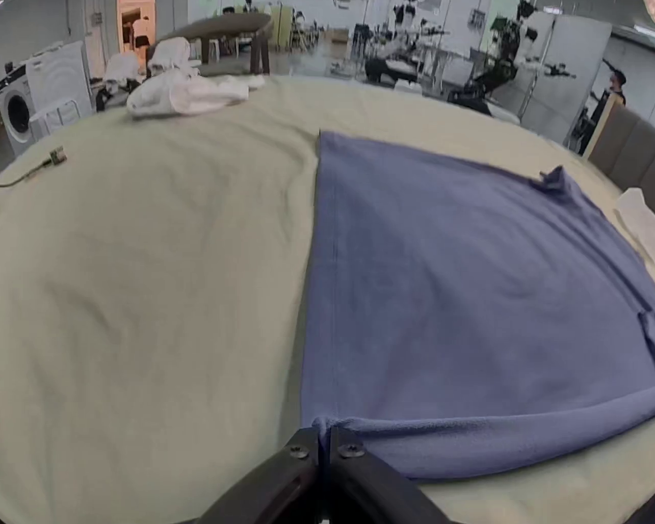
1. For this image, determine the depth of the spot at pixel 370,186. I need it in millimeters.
The depth is 334 millimeters.
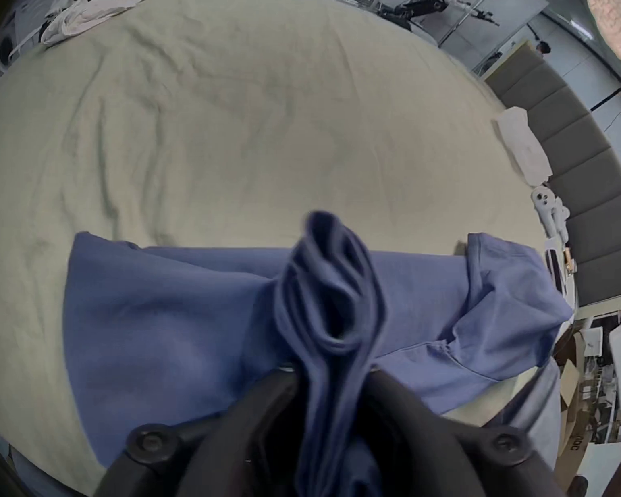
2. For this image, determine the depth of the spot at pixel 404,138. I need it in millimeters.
The depth is 229 millimeters.
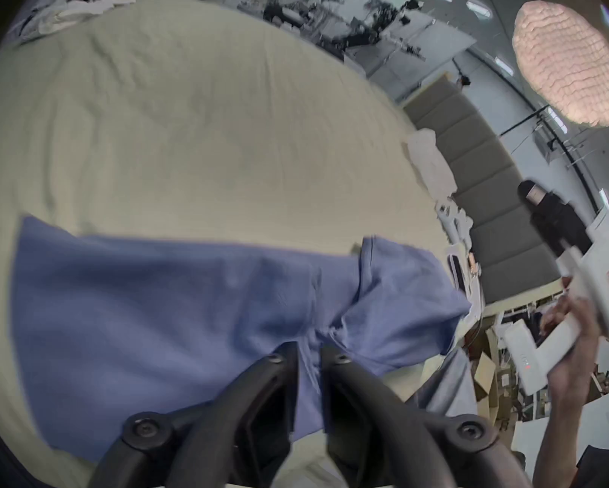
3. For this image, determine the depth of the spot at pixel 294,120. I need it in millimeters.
The depth is 285 millimeters.
